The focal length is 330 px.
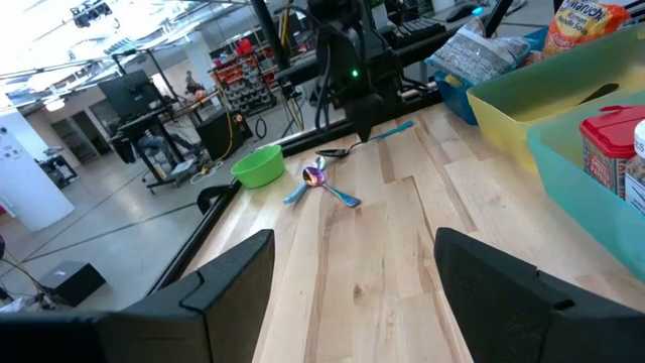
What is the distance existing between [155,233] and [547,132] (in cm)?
353.7

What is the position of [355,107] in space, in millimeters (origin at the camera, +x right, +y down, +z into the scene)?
(47, -123, 520)

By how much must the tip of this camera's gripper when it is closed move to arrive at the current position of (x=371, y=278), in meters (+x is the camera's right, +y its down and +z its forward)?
(0.036, 0.076, 0.220)

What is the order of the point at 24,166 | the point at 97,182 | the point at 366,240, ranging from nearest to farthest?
the point at 366,240 < the point at 24,166 < the point at 97,182

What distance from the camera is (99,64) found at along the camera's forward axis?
15.811 feet

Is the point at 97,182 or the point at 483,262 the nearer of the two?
the point at 483,262

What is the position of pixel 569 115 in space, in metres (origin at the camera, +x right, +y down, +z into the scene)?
(0.230, -0.065, 0.304)

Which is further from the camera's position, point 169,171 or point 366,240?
point 169,171

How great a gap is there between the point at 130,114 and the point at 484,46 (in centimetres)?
393.8

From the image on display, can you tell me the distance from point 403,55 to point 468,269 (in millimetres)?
1095

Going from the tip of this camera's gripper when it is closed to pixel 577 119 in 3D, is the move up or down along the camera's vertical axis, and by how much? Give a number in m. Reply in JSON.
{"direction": "up", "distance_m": 0.080}

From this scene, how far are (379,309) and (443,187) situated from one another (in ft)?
0.651

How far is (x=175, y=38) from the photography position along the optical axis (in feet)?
15.713

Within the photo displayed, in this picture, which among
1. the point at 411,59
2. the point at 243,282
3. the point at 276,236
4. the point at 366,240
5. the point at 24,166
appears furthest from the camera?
the point at 24,166

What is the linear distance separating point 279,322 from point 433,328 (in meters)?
0.153

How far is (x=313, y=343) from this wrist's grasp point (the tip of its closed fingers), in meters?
0.218

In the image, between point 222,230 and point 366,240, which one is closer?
point 366,240

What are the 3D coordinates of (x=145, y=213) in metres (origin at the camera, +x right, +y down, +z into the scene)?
(-2.140, 0.338, 3.861)

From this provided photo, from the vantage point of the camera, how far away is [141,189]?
485.0cm

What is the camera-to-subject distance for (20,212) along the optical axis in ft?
13.780

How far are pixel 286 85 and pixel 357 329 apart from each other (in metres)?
1.151

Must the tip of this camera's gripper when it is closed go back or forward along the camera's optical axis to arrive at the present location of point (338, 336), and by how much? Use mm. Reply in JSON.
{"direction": "forward", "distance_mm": 176}

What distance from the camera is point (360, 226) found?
1.374 ft

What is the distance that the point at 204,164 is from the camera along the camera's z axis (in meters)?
4.417

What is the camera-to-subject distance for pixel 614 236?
0.235 m

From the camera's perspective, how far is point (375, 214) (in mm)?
428

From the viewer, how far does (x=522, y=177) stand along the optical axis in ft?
1.221
